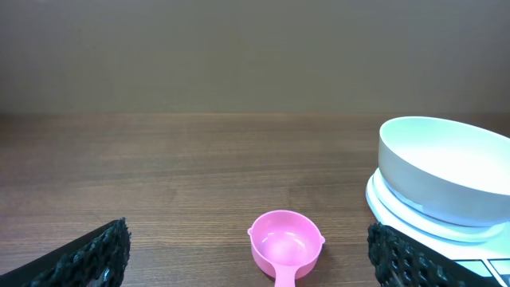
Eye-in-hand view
Tell me the along-axis distance from the gripper's tips to the pink scoop near [288, 239]. Answer in centimetres. Answer: 14.3 cm
Work out how far left or right the white scale near [475, 246] is from the claw. Answer in centimetres. Answer: right 23.1 cm
vertical gripper-frame offset to the white scale near [475, 246]? Answer in centimetres. Answer: down 14.3 cm
For alignment with the white bowl near [445, 158], what lateral step should the arm take? Answer in centimetres. Answer: right 26.8 cm
What's the distance to the white bowl near [445, 158] from the camera position? Answer in centimetres. Answer: 36.3 cm
How much should the claw move across and up or down to aim at the pink scoop near [288, 239]? Answer in centimetres. Answer: right 3.7 cm; down 15.2 cm
how far ahead along the gripper direction is the white scale near [475, 246]
Answer in centimetres. Answer: 12.4 cm
